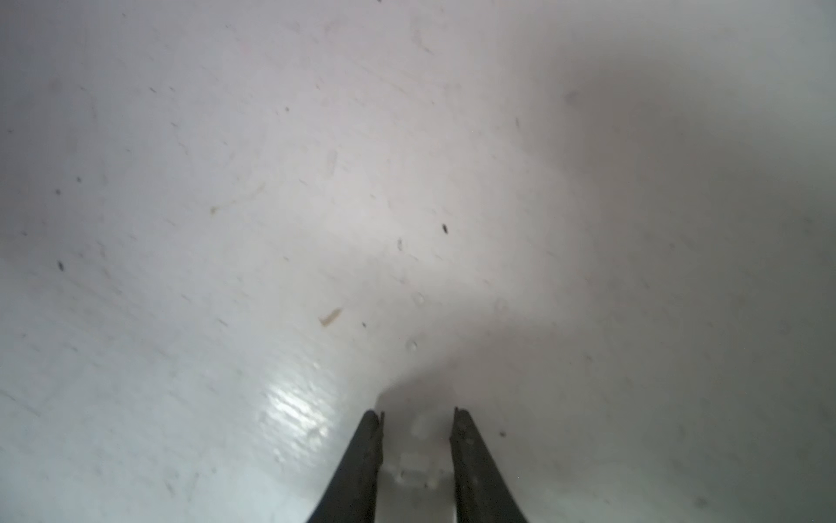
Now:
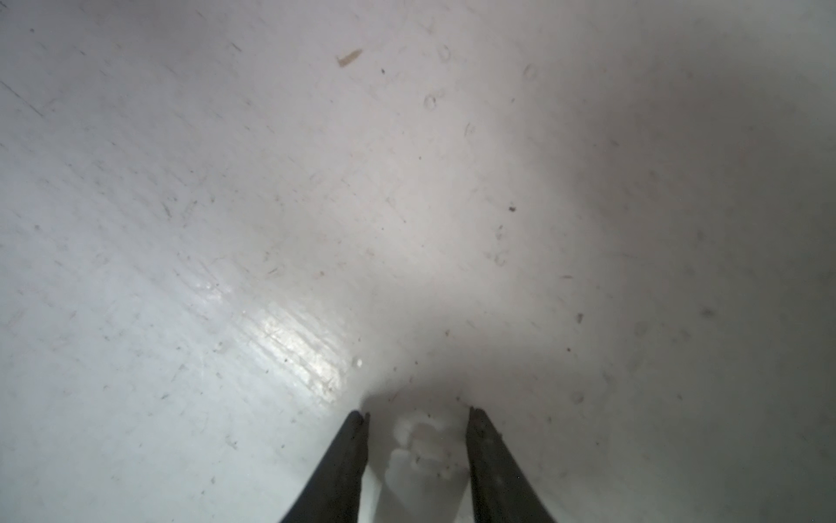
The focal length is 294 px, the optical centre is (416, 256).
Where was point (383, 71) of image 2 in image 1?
[364, 327]
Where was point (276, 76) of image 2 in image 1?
[264, 347]
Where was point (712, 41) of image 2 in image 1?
[660, 252]
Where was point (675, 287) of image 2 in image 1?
[666, 481]
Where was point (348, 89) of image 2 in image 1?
[333, 349]
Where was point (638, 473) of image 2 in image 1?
out of view
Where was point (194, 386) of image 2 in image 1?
out of view
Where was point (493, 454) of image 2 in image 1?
on the gripper
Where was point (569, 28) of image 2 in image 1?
[530, 260]
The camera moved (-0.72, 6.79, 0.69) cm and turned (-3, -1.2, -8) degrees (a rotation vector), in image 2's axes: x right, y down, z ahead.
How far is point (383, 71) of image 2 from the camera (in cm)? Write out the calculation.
Match in image 1: (364, 327)
Lens distortion: small, but non-square pixels can throw off triangulation
Estimated depth ~ 9.1 cm
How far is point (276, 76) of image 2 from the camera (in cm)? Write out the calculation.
Match in image 1: (264, 347)
Lens distortion: small, but non-square pixels can throw off triangulation
Estimated depth ~ 9.1 cm
